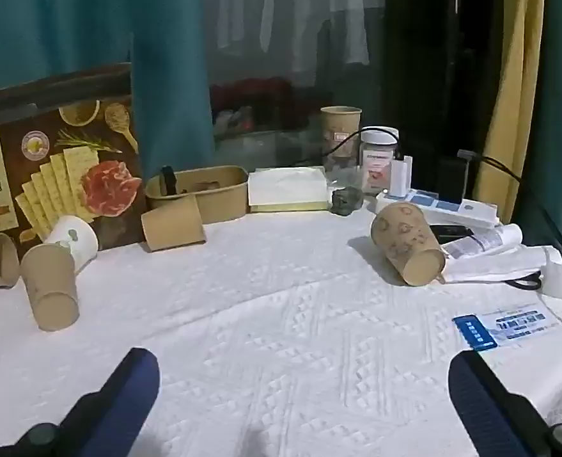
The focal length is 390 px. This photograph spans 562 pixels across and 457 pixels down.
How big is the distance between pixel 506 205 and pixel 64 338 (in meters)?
1.044

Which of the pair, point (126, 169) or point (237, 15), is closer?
point (126, 169)

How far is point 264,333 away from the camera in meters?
0.375

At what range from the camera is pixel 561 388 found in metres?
0.277

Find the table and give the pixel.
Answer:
(338, 304)

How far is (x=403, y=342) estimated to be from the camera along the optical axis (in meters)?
0.350

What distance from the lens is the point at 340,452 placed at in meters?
0.249

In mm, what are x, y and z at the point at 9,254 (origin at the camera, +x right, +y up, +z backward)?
(-394, -33, -469)

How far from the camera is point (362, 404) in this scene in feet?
0.946

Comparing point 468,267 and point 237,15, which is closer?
point 468,267

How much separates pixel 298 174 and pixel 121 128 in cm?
28.3

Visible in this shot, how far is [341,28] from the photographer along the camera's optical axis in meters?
1.305

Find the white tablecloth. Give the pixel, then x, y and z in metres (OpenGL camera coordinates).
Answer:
(296, 326), at (0.015, -0.098, -0.383)

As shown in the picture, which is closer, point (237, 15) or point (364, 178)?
point (364, 178)

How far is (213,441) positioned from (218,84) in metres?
0.955

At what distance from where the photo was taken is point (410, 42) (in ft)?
3.586

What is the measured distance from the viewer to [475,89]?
38.16 inches

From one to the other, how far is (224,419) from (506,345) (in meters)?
0.272

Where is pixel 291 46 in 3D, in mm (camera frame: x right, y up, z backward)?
(30, 597, -1194)
